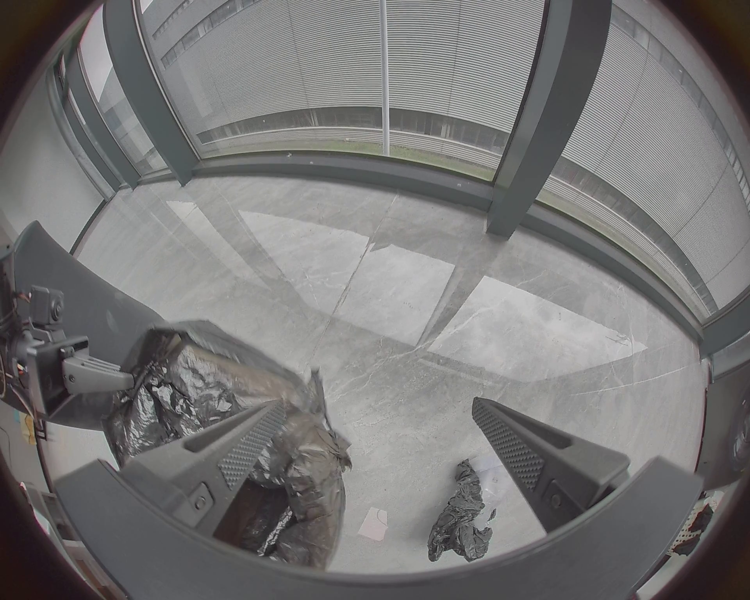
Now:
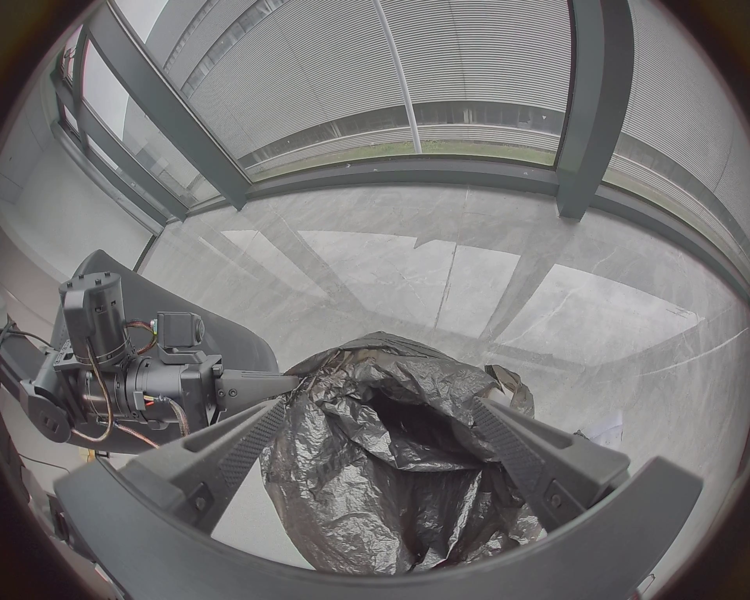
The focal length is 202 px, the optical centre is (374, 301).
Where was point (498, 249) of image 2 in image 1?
[409, 257]
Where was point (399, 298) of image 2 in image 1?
[297, 296]
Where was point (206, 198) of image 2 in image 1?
[158, 168]
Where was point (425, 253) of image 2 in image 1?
[333, 253]
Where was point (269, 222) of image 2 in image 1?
[206, 201]
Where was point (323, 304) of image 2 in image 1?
[227, 294]
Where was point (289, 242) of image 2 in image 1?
[214, 227]
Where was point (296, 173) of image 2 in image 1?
[242, 156]
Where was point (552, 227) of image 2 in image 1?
[475, 242]
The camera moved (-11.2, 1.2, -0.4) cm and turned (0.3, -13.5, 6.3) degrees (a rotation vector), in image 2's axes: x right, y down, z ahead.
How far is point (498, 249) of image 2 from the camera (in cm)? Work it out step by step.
In image 1: (409, 257)
Lens distortion: too large to triangulate
Estimated depth: about 38.9 cm
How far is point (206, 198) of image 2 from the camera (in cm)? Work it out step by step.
In image 1: (158, 168)
Lens distortion: too large to triangulate
Estimated depth: about 118.3 cm
